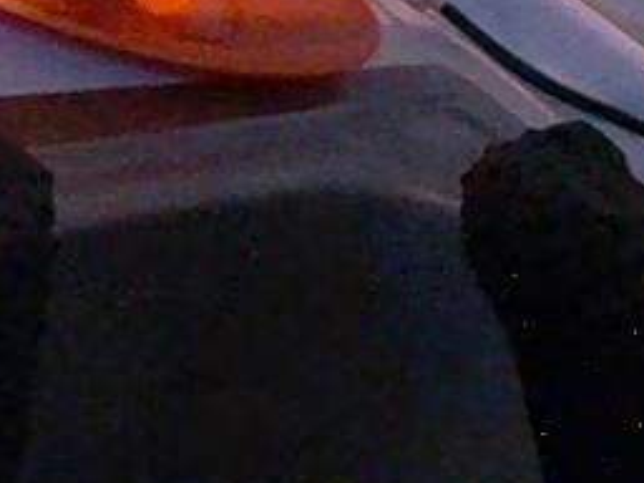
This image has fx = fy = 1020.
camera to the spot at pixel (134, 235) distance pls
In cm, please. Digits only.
21.8
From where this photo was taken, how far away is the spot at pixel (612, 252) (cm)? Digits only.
8.4
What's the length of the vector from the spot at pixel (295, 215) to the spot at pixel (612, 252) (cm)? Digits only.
18.5
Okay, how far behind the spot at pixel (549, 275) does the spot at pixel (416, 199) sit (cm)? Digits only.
20.3
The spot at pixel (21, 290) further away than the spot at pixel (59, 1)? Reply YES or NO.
NO.
